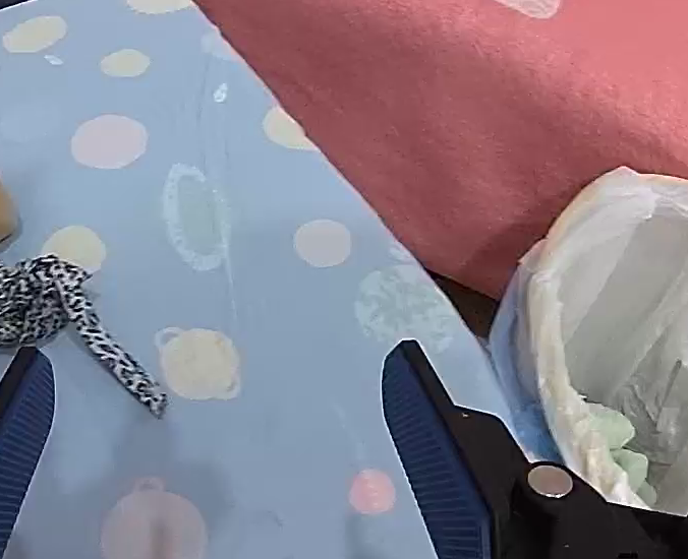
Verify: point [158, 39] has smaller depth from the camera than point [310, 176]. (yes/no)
No.

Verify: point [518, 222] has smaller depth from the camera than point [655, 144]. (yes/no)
No.

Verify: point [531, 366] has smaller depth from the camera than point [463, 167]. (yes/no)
Yes.

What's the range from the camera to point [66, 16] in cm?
The depth is 42.2 cm.

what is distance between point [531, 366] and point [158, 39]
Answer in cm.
I'd say 33.1 cm.

